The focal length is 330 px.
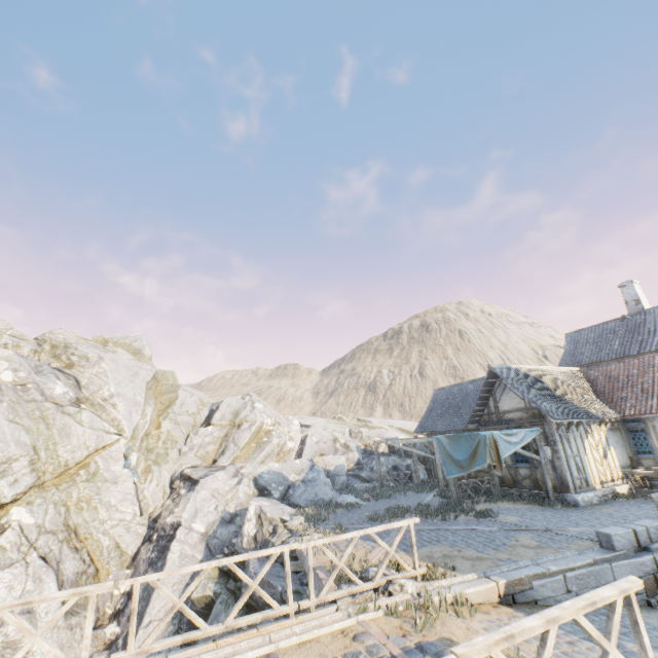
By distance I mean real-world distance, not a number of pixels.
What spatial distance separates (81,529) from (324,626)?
15.2 meters

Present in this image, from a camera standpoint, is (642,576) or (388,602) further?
(642,576)

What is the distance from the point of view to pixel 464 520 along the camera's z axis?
12617 mm

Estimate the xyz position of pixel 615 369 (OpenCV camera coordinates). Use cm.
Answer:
(1602, 227, 1841)

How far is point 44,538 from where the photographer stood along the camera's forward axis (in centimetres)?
1379

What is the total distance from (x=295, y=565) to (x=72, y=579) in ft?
35.5

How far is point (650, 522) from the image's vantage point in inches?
347

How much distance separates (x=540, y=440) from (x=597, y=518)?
13.2 ft

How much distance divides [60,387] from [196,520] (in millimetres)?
10507

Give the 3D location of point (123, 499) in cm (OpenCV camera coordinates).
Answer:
(-1053, 874, 1689)

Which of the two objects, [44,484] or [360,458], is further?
[360,458]

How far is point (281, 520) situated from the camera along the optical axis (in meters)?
13.7

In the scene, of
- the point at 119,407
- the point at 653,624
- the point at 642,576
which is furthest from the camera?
the point at 119,407

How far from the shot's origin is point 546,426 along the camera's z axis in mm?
15039

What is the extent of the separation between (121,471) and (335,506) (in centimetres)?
1155

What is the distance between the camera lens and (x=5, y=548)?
497 inches

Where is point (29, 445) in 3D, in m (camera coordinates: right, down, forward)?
(-13.96, 5.43, 15.32)

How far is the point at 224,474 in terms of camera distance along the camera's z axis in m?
19.1

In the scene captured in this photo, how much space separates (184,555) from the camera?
1517cm

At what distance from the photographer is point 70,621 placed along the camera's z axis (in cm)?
1290

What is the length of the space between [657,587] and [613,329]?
2022cm

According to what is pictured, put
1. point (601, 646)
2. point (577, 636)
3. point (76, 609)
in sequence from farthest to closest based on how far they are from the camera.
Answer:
1. point (76, 609)
2. point (577, 636)
3. point (601, 646)

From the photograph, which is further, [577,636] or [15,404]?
[15,404]
